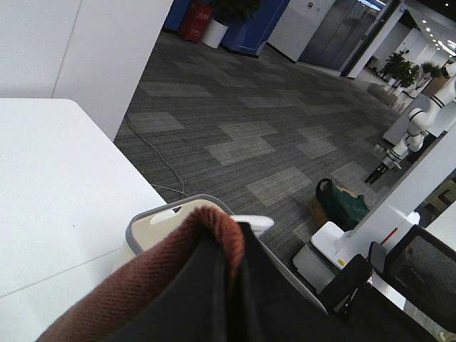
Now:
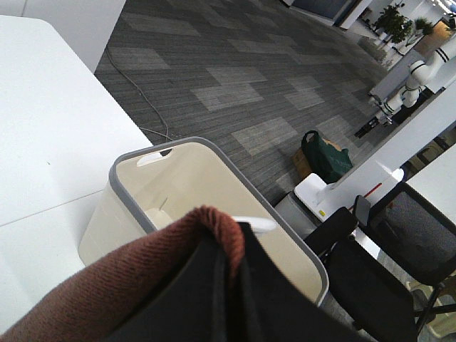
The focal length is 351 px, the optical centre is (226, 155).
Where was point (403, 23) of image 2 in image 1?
[410, 68]
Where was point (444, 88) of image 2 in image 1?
[445, 132]
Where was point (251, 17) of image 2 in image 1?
[259, 75]
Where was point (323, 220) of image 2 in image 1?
[341, 268]
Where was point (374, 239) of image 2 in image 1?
[396, 287]
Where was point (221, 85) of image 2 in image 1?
[233, 140]
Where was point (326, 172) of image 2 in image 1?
[343, 220]
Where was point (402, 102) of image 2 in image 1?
[407, 147]
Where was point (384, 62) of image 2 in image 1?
[396, 106]
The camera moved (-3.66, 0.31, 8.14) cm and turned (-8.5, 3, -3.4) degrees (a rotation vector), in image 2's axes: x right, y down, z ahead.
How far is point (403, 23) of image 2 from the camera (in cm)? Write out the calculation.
Match in image 1: (410, 68)
Lens distortion: small
With the camera's turn undone = (410, 68) rotated by (8.5, -3, 3.4) degrees = (401, 24)
Shift in x = 401 − 403 = -2 px, too small to triangulate
Depth ≈ 657.6 cm
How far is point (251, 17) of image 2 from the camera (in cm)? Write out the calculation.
Match in image 1: (259, 75)
Lens distortion: small
With the camera's turn undone = (259, 75) rotated by (8.5, -3, 3.4) degrees = (248, 20)
Shift in x = 248 − 251 = -3 px, too small to triangulate
Depth ≈ 537.4 cm
